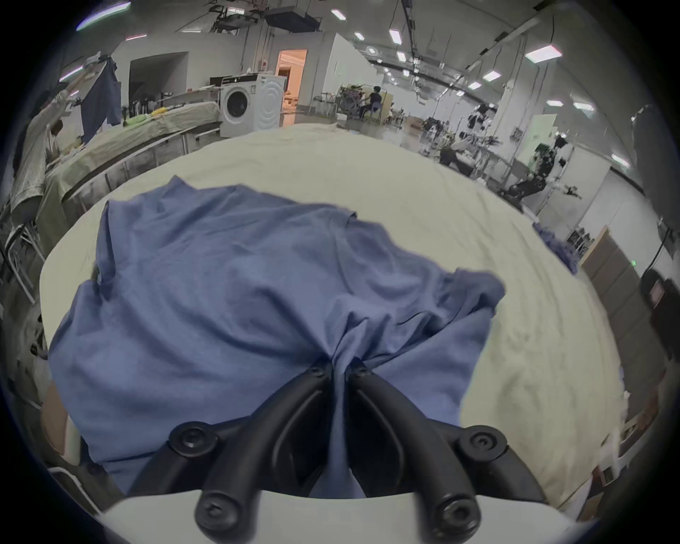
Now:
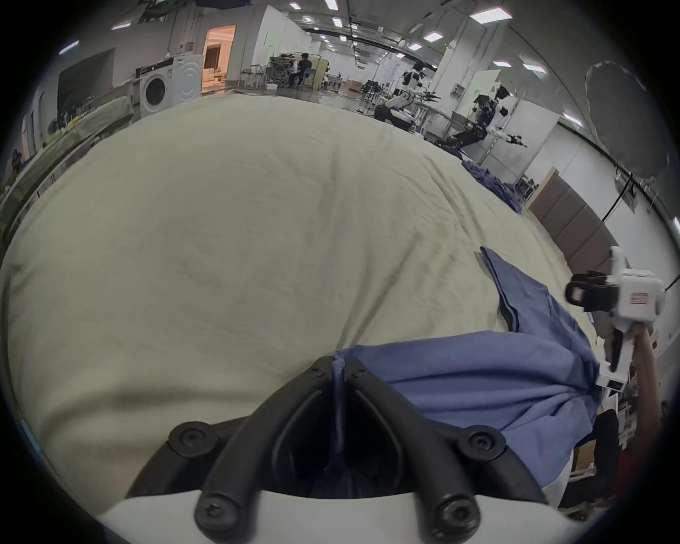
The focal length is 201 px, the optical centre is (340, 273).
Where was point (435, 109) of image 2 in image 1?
[497, 154]
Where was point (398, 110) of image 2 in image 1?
[462, 153]
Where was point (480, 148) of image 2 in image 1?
[538, 198]
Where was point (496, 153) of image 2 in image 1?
[552, 203]
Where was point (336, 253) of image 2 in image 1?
[510, 321]
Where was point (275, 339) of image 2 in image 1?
[503, 369]
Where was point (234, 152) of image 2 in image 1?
[415, 217]
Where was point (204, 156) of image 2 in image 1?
[394, 214]
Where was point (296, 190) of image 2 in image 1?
[477, 269]
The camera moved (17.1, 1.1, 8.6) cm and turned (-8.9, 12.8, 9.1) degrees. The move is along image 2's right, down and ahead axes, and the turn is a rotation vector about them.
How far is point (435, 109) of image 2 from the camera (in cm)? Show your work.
In image 1: (497, 154)
Lens distortion: too large to triangulate
Depth by eye: about 248.1 cm
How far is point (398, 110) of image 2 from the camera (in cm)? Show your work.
In image 1: (462, 153)
Lens distortion: too large to triangulate
Depth by eye: about 299.5 cm
